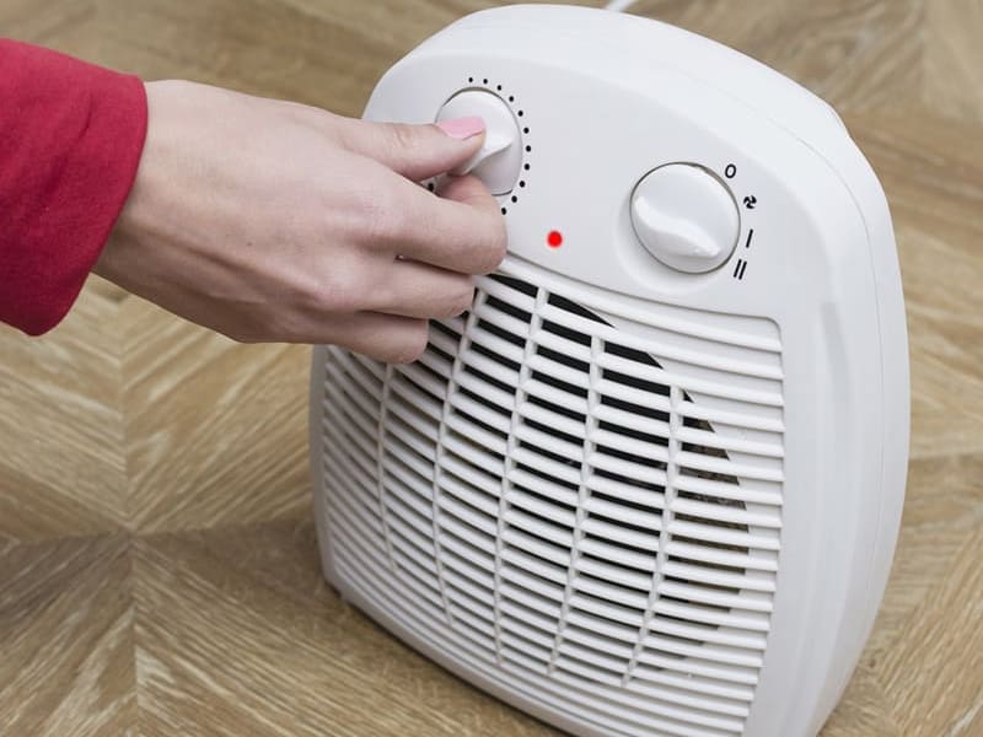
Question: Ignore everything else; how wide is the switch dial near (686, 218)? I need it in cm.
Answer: 4.2 centimeters

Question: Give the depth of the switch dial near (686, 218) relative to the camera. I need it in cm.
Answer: 87.9 centimeters

